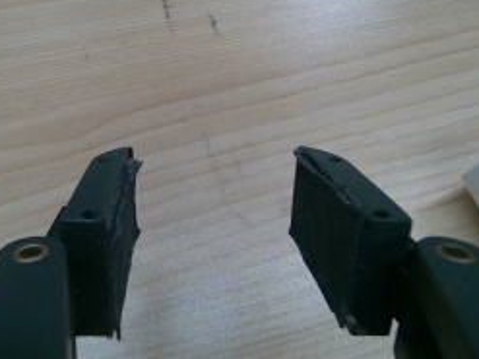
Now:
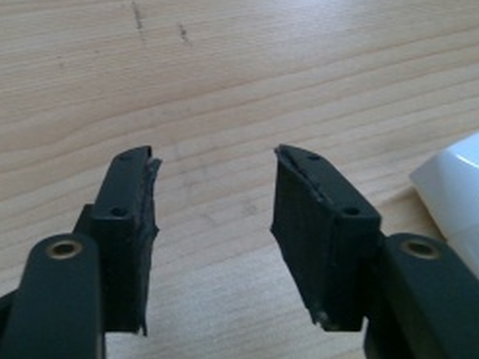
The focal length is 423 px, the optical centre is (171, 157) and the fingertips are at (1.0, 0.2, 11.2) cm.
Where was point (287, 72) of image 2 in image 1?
[325, 65]
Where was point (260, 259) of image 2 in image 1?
[299, 262]
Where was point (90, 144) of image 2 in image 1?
[117, 139]
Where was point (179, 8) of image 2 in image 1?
out of view
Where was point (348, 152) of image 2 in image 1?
[391, 150]
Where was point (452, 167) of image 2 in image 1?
out of view
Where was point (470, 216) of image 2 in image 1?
out of view
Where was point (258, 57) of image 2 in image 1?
[293, 48]
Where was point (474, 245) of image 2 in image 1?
out of view
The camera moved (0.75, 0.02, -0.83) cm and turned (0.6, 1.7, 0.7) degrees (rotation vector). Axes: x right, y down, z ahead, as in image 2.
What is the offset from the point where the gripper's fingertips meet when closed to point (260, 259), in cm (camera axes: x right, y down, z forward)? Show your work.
Same point in image 1: (299, 262)
Lens distortion: small
With the camera's turn undone = (299, 262) rotated by (-0.6, -1.7, -0.7) degrees = (287, 264)
Parallax in x = 287 − 260 = 27 px
Pixels from centre = 287 − 171 = 116 px
Depth = (focal length × move right − pixels from centre × move ahead) / parallax = (423 × 0.75 − 116 × (-0.83)) / 27 = (317.25 − (-96.28)) / 27 = 413.53 / 27 = 15.3 cm
Right of the camera = (x − centre x) × depth / focal length = (260 − 171) × 15.3 / 423 = 3.2 cm
Down from the camera = (y − centre y) × depth / focal length = (259 − 157) × 15.3 / 423 = 3.7 cm
From the fingertips = (right, down, depth) − fingertips = (3.2, 3.7, 15.3) − (1.0, 0.2, 11.2) = (2.2, 3.5, 4.1) cm
If I closed now, would that point be between the fingertips? no
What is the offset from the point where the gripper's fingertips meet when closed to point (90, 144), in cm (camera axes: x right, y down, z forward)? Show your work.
Same point in image 1: (117, 139)
Lens distortion: small
With the camera's turn undone = (117, 139) rotated by (-0.6, -1.7, -0.7) degrees = (104, 144)
Parallax in x = 104 − 90 = 14 px
Pixels from centre = 104 − 171 = -67 px
Depth = (focal length × move right − pixels from centre × move ahead) / parallax = (423 × 0.75 − (-67) × (-0.83)) / 14 = (317.25 − 55.61) / 14 = 261.64 / 14 = 18.7 cm
Right of the camera = (x − centre x) × depth / focal length = (90 − 171) × 18.7 / 423 = -3.6 cm
Down from the camera = (y − centre y) × depth / focal length = (144 − 157) × 18.7 / 423 = -0.6 cm
From the fingertips = (right, down, depth) − fingertips = (-3.6, -0.6, 18.7) − (1.0, 0.2, 11.2) = (-4.6, -0.8, 7.5) cm
If I closed now, would that point be between the fingertips? no
